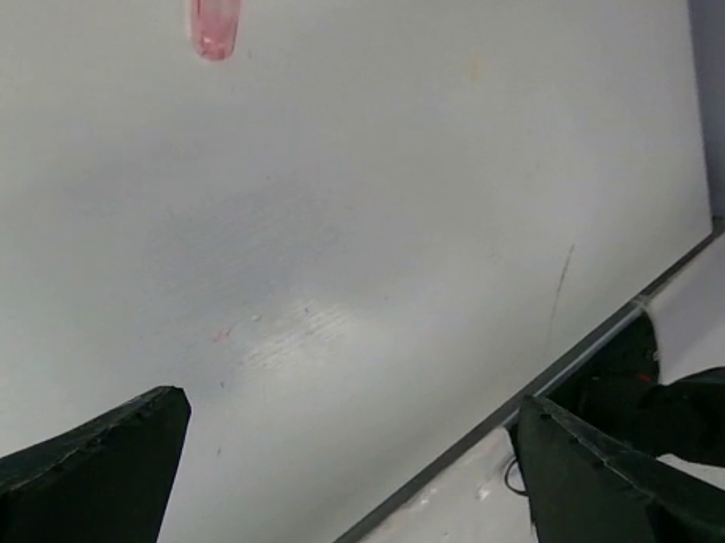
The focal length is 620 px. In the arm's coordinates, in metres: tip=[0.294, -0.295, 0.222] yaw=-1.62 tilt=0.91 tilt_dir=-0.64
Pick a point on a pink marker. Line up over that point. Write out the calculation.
Pink marker: at (218, 32)
Spot straight below the gripper: (127, 311)
Gap right in the image ≈ 0.049 m
Gap up in the image ≈ 0.143 m
Image right, in the arm's axes = (cos(yaw), sin(yaw)) = (cos(-1.62), sin(-1.62)) = (-0.049, -0.999)
Image up, in the arm's axes = (-sin(yaw), cos(yaw)) = (0.999, -0.049)
Move = gap right × image right + gap up × image up = 0.049 × (-0.049, -0.999) + 0.143 × (0.999, -0.049) = (0.140, -0.056) m
Target = tip + move = (0.294, -0.295) + (0.140, -0.056) = (0.434, -0.351) m
Distance to move = √(0.140² + (-0.056)²) = 0.151 m
Already lined up (within 0.02 m)? 0.151 ≥ 0.02, so no
